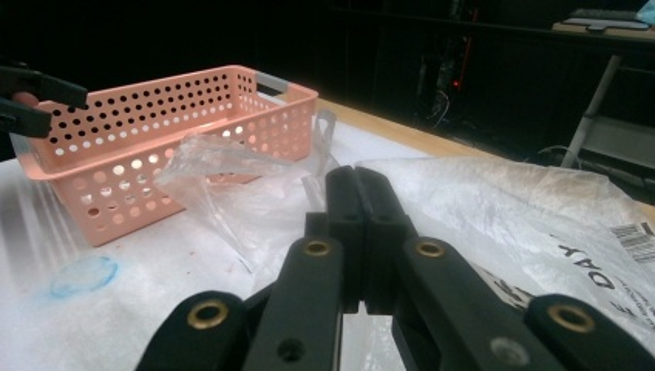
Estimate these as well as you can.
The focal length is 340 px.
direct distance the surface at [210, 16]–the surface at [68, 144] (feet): 3.5
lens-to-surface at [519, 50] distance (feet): 5.2
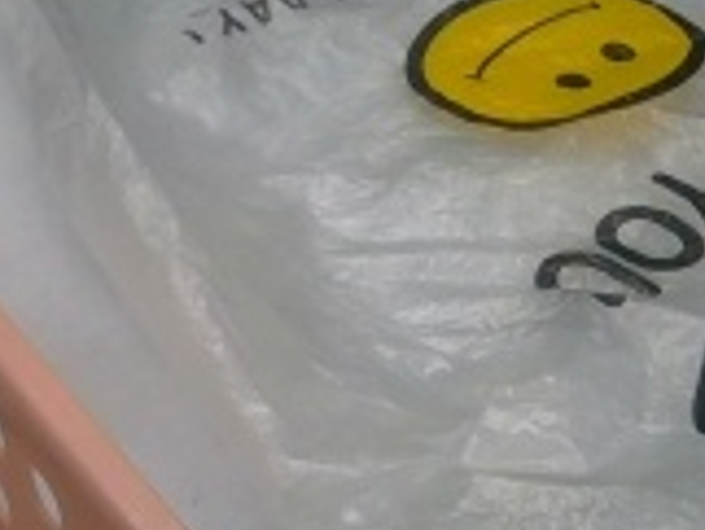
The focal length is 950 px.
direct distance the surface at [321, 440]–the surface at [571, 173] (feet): 0.4
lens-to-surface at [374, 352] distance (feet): 0.8
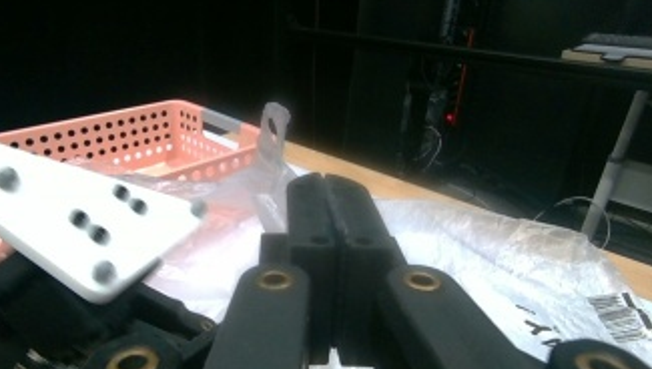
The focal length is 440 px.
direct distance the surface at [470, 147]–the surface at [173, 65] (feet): 4.4
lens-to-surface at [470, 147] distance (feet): 6.7
